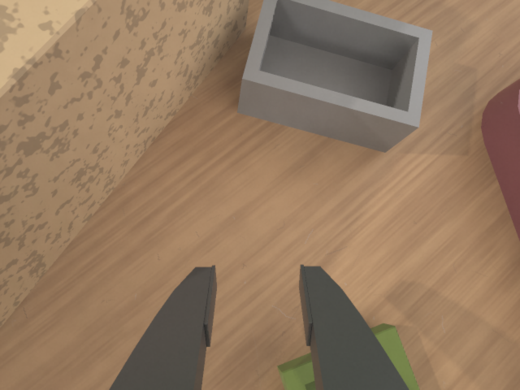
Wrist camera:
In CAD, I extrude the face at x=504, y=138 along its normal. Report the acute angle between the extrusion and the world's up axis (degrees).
90 degrees

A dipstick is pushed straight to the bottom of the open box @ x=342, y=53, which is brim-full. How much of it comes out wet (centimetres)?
2.6cm

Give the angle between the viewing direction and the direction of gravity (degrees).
15 degrees

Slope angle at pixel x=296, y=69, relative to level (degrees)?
0 degrees

